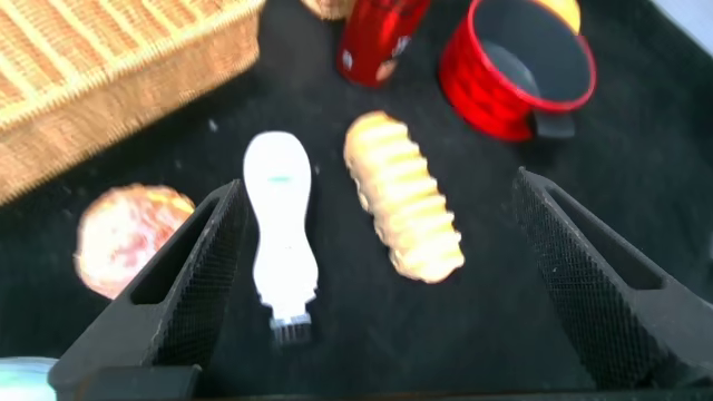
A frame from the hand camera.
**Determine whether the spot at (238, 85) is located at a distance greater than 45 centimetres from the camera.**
no

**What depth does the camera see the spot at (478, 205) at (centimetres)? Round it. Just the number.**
34

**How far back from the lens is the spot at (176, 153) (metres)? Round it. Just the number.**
0.28

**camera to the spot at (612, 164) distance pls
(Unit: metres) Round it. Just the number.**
0.42

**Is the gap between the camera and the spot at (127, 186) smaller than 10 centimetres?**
no

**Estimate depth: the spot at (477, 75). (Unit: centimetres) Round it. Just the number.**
33

